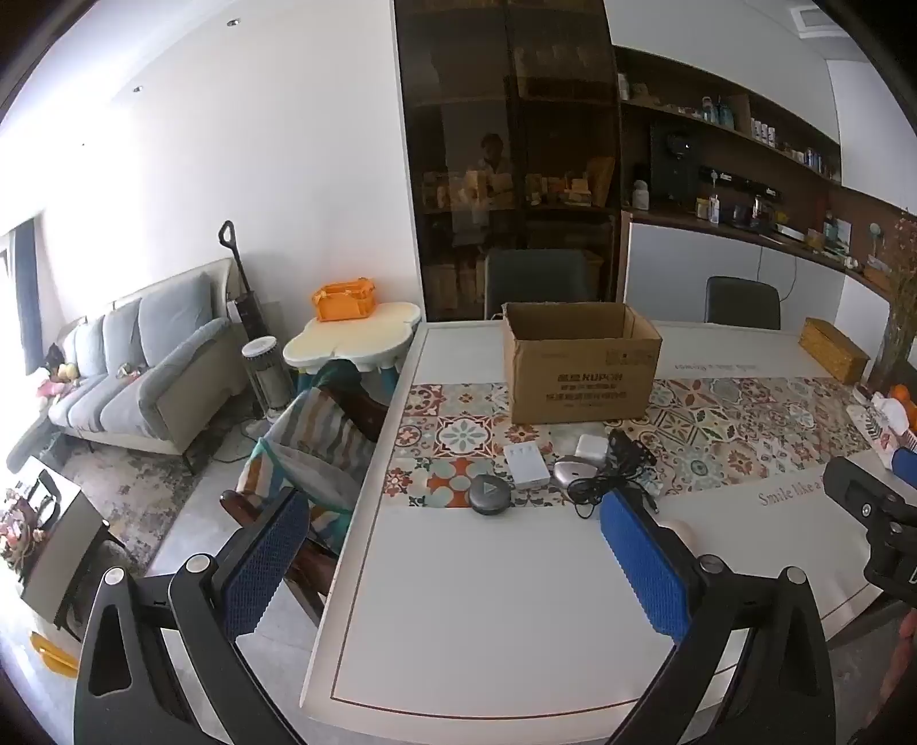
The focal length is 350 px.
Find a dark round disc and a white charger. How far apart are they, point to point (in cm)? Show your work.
Dark round disc: pixel (488, 494), depth ≈ 41.5 cm
White charger: pixel (591, 446), depth ≈ 45.9 cm
Offset in the image plane ≈ 15.7 cm
Depth offset = 45.9 - 41.5 = 4.4 cm
Distance = √(offset in the image plane² + depth offset²) = √(15.7² + 4.4²) = 16.3 cm
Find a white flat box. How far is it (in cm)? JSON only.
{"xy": [526, 466], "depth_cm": 46.2}
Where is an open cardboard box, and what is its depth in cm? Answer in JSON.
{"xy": [579, 367], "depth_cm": 48.1}
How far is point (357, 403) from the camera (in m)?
0.644
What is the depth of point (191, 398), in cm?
142.9
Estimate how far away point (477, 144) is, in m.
1.161
